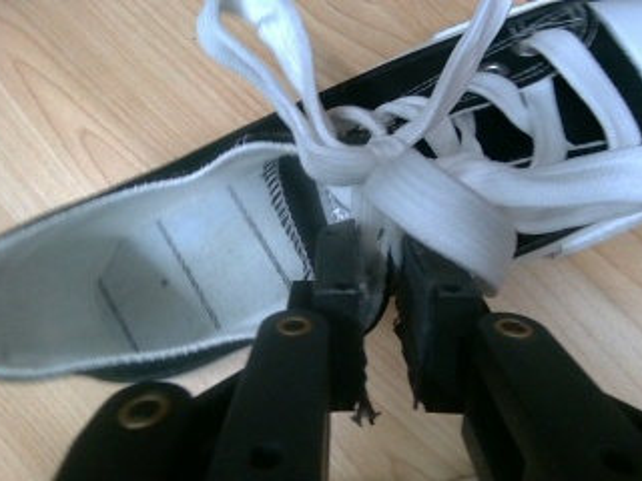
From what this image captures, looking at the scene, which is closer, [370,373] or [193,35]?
[370,373]

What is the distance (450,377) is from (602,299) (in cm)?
11.9

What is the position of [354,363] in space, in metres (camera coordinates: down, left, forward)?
(0.023, -0.006, 0.080)

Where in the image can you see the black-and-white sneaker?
(241, 215)

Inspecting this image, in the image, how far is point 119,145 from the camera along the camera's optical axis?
0.630 feet

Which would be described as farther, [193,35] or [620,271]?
[193,35]

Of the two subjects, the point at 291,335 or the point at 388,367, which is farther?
the point at 388,367

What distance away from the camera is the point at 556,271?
0.543 feet

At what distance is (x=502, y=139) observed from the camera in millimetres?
136

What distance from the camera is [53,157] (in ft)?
0.638

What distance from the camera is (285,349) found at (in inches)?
2.65

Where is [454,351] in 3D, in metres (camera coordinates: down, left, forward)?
(0.020, -0.024, 0.077)

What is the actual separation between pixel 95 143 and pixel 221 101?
5.9cm

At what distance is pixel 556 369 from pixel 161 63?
0.645 ft

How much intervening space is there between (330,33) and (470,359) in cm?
16.1

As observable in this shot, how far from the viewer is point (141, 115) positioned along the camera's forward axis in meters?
0.193

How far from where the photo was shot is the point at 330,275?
83mm

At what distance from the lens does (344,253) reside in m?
0.091
